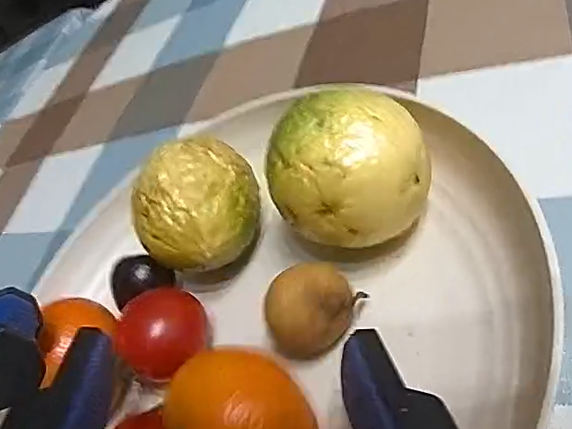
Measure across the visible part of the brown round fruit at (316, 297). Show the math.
True size ≈ 2.7 cm
Edges: (276, 344), (339, 272)
Apparent size = sqrt((339 - 276)^2 + (344 - 272)^2) = 96 px
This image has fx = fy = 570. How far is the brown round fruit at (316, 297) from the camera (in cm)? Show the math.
Depth = focal length * true size / apparent size = 570 * 2.7 / 96 = 16.0 cm
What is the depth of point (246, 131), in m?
0.224
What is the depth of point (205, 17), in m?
0.378
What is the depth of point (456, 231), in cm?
15.9
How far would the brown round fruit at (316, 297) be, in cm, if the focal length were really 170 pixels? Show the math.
Depth = focal length * true size / apparent size = 170 * 2.7 / 96 = 4.8 cm
